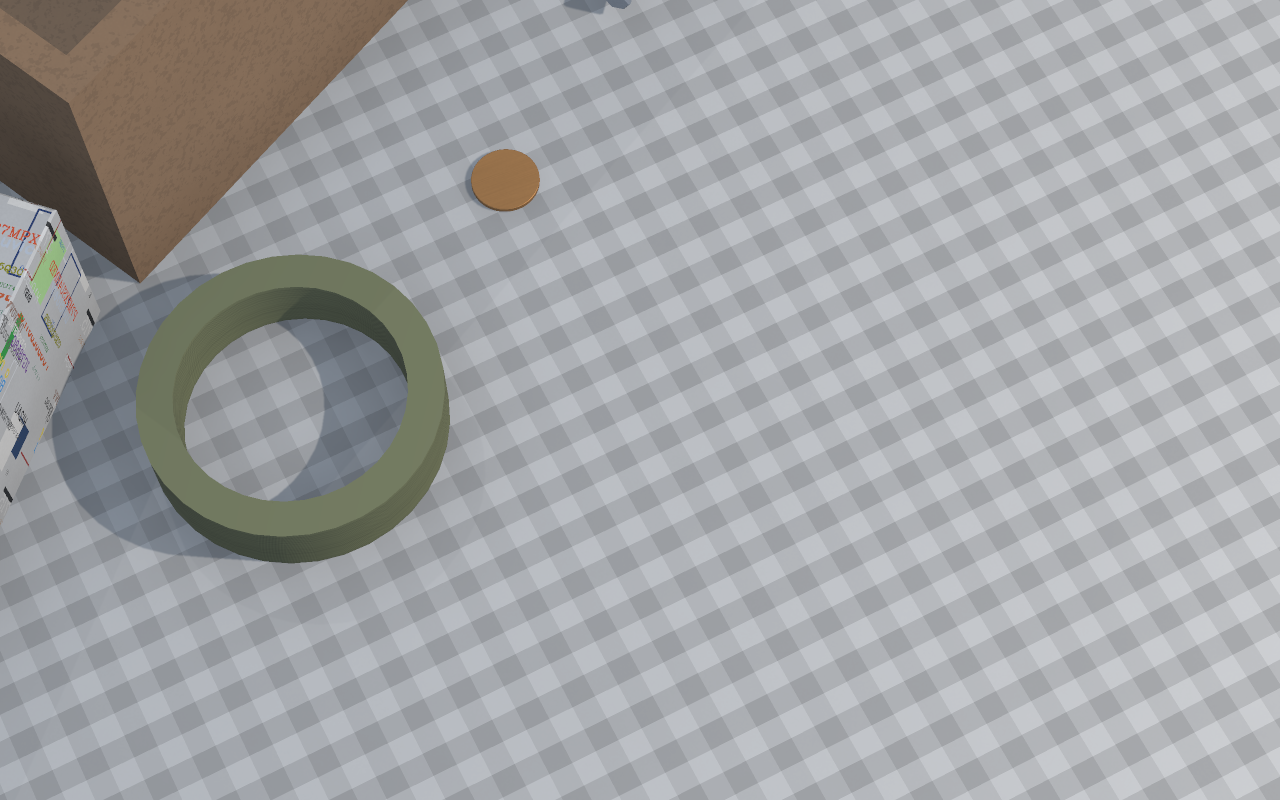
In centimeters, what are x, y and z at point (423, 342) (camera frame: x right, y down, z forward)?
(-7.0, -1.9, 87.2)

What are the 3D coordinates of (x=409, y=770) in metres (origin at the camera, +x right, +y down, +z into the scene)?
(-0.072, 0.116, 0.838)

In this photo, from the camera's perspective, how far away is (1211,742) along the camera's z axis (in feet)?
2.754

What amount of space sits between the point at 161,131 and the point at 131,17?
0.055 metres

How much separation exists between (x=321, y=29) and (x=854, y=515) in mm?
244

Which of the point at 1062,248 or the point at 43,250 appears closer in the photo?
the point at 43,250

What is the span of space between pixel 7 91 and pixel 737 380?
0.253 m

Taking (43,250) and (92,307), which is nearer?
(43,250)

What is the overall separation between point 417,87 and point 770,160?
0.127 m

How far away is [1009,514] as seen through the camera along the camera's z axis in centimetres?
87.1

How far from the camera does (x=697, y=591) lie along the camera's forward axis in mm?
861

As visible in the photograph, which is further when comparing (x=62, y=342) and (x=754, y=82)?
(x=754, y=82)

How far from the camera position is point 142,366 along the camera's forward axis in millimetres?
869

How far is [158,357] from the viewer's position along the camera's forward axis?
2.855 feet

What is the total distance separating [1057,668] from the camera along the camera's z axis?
2.788ft

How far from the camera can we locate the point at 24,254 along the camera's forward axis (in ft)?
2.724

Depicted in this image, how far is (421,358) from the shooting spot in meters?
0.869

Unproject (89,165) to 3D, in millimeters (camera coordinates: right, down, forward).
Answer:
(-172, -73, 836)

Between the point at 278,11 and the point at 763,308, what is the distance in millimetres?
188

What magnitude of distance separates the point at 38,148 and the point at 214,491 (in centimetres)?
12.4

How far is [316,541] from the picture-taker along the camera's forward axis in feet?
2.793
